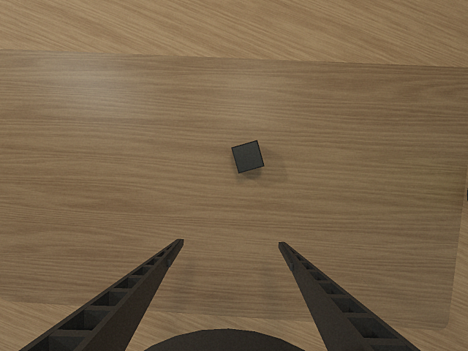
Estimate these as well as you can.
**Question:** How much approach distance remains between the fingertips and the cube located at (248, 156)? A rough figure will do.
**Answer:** 7 cm

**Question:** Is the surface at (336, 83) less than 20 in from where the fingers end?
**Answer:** Yes

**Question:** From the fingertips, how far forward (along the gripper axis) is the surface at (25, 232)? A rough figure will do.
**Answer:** 11 cm

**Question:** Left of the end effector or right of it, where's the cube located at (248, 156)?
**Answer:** Right

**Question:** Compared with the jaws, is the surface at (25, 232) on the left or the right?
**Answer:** Left

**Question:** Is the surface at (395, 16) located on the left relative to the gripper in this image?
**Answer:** No

